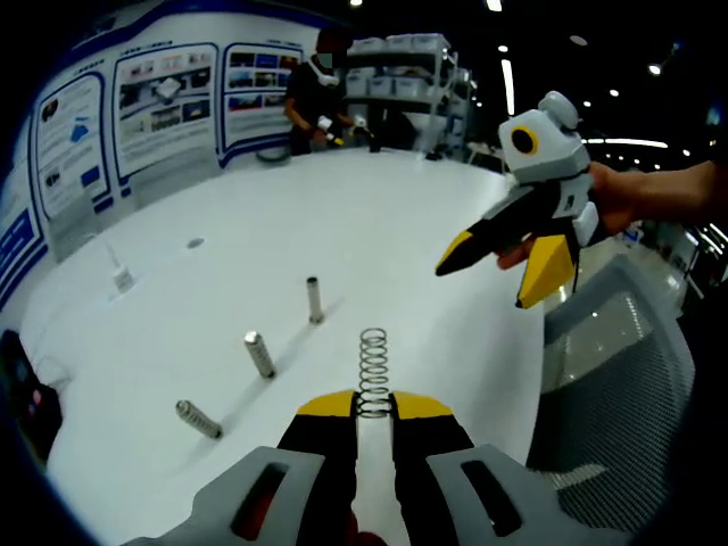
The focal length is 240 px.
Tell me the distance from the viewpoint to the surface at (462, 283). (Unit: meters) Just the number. 0.340
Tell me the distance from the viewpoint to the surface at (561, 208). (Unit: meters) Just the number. 0.126
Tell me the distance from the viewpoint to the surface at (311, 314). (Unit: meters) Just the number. 0.257
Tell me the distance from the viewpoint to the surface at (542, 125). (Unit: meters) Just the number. 0.125
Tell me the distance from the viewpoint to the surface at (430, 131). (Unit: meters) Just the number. 1.922
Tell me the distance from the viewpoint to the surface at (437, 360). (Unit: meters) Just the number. 0.233
